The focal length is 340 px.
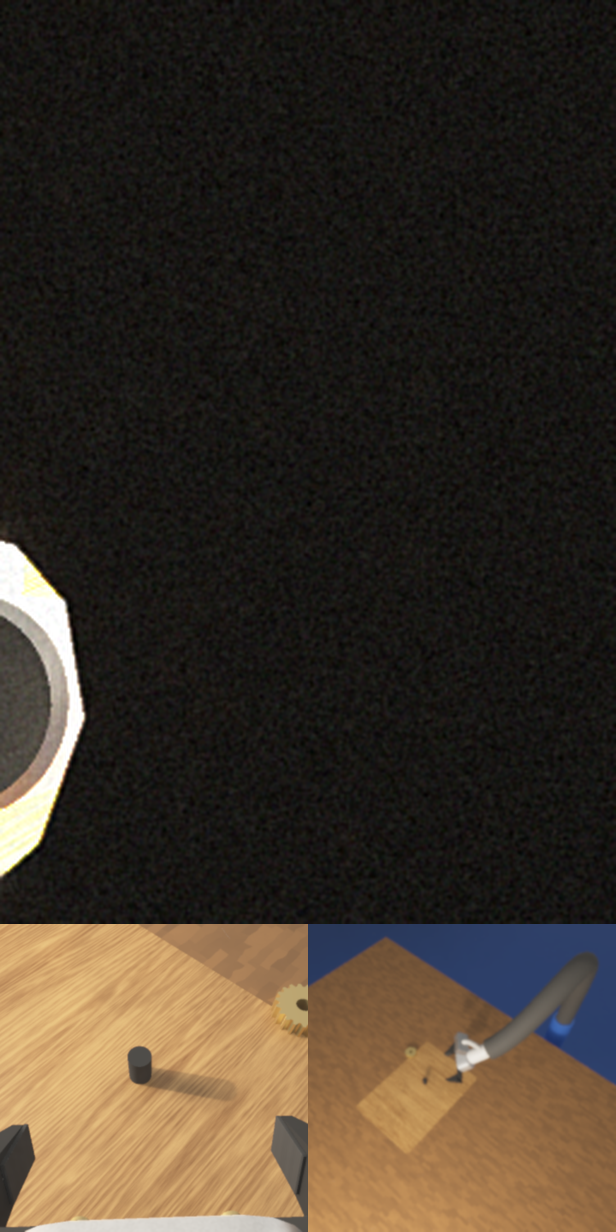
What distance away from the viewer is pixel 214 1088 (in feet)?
0.833

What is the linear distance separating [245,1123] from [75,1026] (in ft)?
0.504

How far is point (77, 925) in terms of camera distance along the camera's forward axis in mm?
339

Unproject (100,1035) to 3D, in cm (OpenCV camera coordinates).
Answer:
(-4.3, -3.4, 27.6)

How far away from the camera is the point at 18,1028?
0.913ft

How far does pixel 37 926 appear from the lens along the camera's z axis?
1.109 feet

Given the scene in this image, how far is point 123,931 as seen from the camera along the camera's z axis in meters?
0.337

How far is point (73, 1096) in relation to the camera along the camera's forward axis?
9.83 inches

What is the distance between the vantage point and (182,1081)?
0.257 metres

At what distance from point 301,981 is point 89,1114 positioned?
0.222 meters

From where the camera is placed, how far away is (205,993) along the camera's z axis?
29.9 cm

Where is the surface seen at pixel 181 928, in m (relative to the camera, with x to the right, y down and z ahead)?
(0.028, -0.149, 0.340)

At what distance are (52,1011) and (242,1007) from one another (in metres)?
0.161

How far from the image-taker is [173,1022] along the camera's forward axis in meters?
0.283

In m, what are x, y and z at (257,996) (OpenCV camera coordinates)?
(0.091, -0.072, 0.299)
